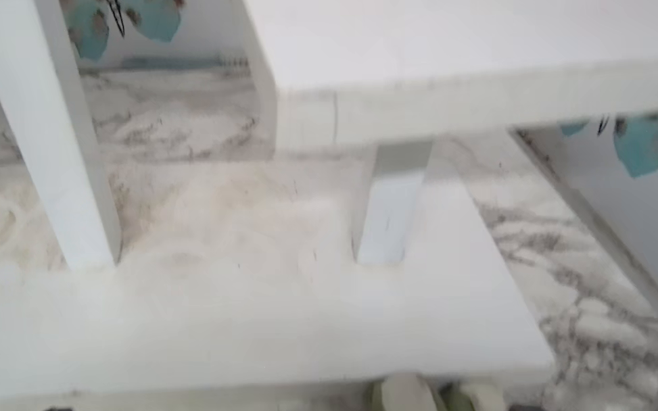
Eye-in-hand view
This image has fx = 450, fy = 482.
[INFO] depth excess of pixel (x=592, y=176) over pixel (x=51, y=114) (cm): 24
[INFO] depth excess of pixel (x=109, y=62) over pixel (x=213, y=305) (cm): 21
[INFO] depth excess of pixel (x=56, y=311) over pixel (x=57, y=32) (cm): 6
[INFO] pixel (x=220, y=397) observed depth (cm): 21
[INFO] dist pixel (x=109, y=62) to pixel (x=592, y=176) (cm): 47
